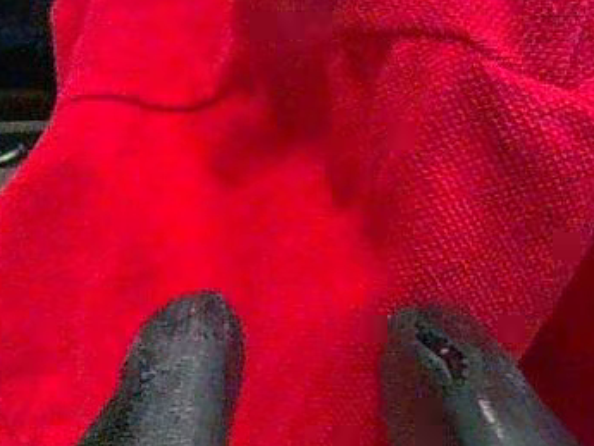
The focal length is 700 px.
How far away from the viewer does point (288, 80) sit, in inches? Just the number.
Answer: 6.1
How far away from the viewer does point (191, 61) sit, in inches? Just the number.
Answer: 7.3
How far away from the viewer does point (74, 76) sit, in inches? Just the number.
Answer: 7.6
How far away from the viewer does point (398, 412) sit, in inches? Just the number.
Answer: 3.5
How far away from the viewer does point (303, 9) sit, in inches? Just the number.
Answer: 5.3
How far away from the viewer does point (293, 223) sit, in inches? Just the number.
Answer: 5.8
